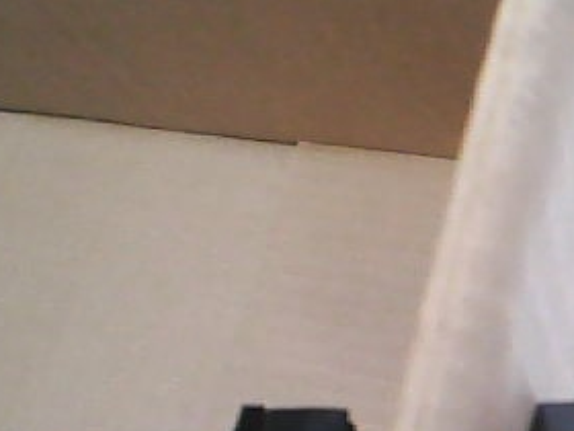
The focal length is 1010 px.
* **farther from lens, the surface at (472, 345) or the surface at (158, 232):** surface at (158, 232)
* **the surface at (505, 25)/the surface at (97, 321) closer to camera:** surface at (505, 25)
* **distance camera to the surface at (93, 388) (metres):** 0.359
* **front-most of the surface at (341, 142), the surface at (468, 163):** surface at (468, 163)
